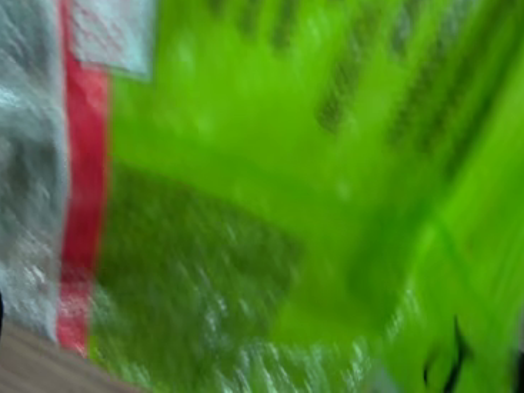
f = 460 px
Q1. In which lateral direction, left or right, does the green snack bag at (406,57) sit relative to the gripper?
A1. Confirmed: right.

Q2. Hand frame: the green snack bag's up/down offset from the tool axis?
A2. Go 0.050 m up.

